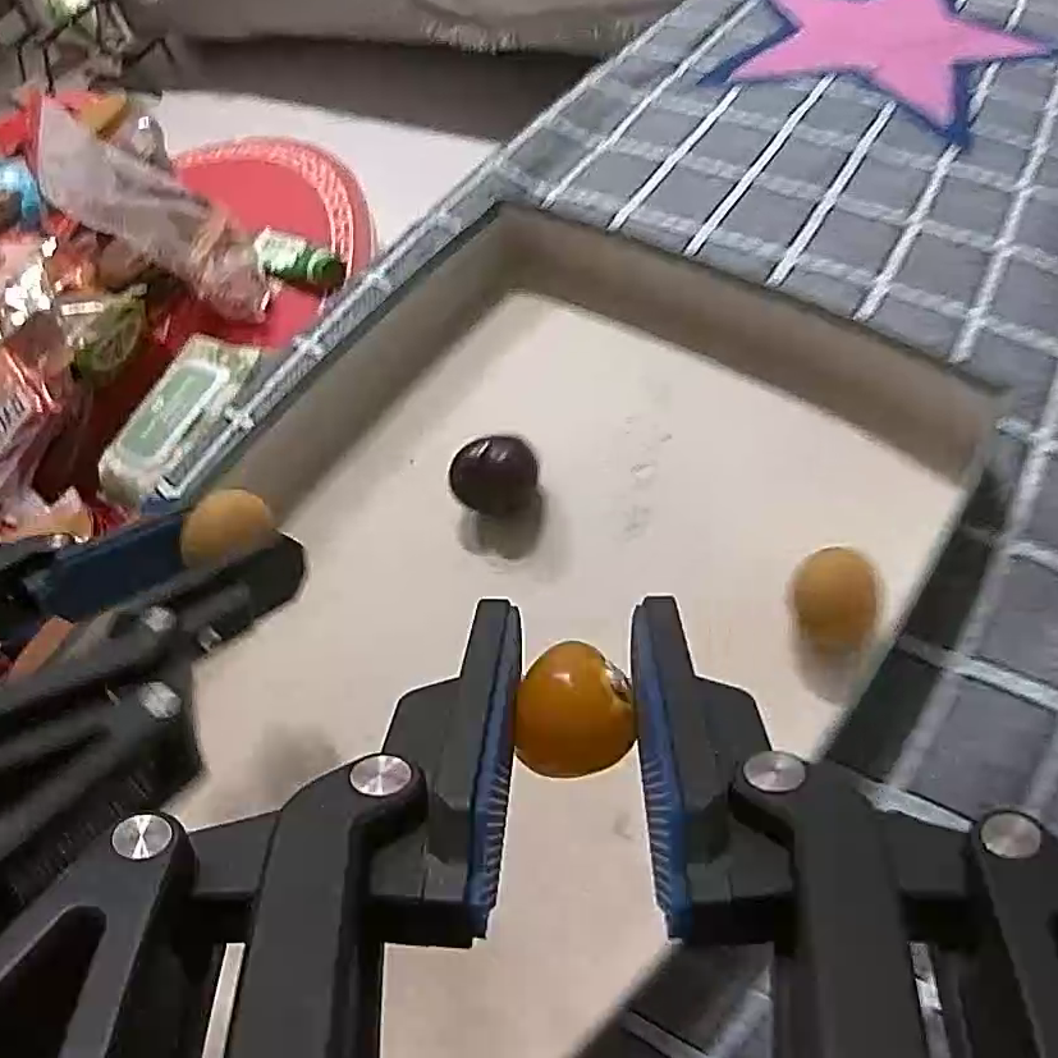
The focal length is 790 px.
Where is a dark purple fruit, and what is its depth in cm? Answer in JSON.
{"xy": [493, 473], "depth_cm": 24.1}
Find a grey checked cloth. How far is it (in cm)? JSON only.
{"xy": [1036, 192], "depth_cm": 29.3}
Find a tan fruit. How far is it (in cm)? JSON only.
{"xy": [832, 594], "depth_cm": 19.4}
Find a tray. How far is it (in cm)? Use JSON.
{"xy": [679, 397], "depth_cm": 26.9}
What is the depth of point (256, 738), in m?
0.226
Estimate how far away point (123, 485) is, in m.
0.511
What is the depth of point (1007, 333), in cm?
25.6
